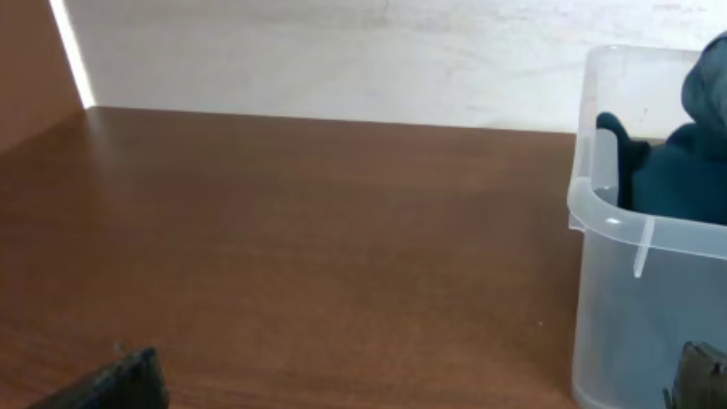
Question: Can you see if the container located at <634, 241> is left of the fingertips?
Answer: no

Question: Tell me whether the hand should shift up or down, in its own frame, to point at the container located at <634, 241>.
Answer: down

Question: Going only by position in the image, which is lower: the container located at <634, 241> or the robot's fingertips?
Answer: the robot's fingertips

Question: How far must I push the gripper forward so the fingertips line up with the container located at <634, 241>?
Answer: roughly 10.4 centimetres

